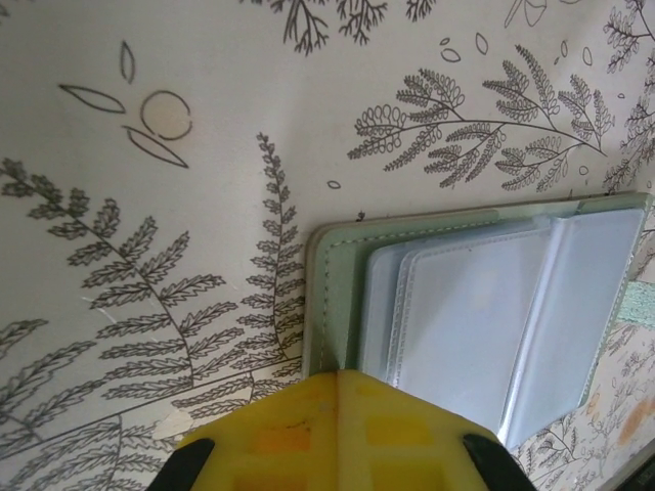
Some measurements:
- which farther the spot at pixel 539,51 or the spot at pixel 525,306: The spot at pixel 525,306.
- which farther the spot at pixel 367,365 or the spot at pixel 340,29: The spot at pixel 367,365.
- which farther the spot at pixel 73,306 or the spot at pixel 429,69: The spot at pixel 429,69.
- distance the spot at pixel 429,69 to the spot at pixel 525,306: 83 millimeters.
